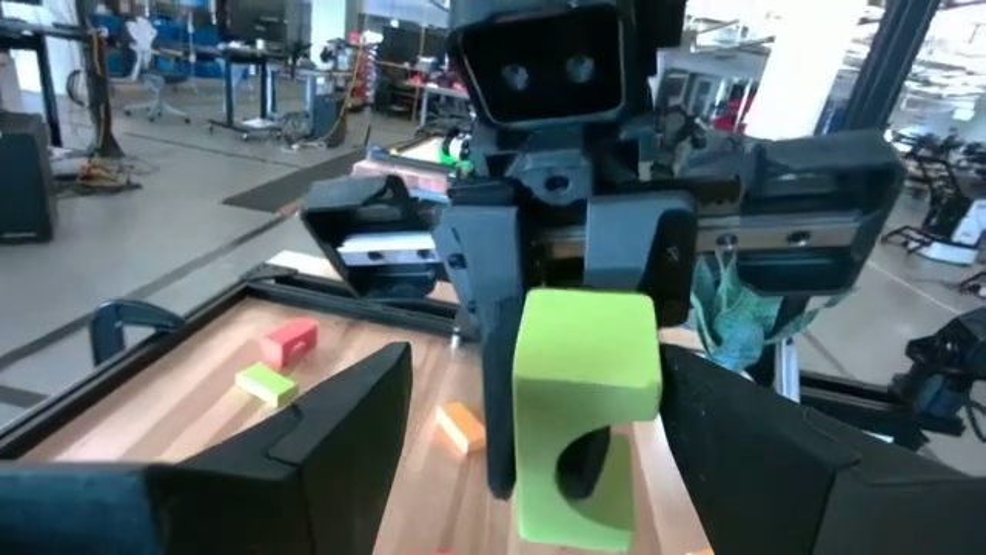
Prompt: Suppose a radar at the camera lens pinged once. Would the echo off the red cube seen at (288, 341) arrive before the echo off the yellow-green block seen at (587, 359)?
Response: no

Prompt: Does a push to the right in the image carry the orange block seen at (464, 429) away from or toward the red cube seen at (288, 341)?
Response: away from

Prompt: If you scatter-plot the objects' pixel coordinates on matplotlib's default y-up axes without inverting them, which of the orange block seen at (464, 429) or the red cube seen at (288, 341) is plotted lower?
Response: the red cube

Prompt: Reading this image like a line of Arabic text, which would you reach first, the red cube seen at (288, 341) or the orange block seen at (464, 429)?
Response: the orange block

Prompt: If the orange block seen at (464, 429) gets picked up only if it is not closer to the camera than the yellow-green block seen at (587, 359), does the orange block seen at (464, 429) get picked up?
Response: yes

